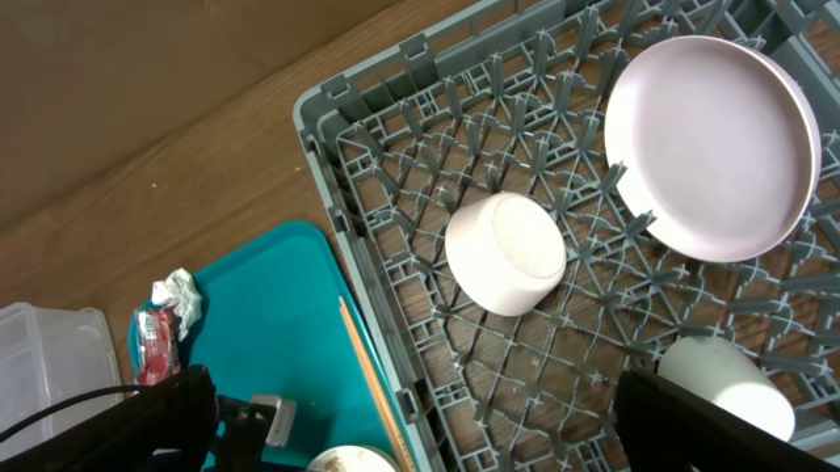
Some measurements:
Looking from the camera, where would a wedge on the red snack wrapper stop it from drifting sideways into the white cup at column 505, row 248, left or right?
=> right
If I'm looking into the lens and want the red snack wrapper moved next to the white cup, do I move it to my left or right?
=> left
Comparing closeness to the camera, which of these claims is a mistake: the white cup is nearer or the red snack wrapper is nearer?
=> the red snack wrapper is nearer
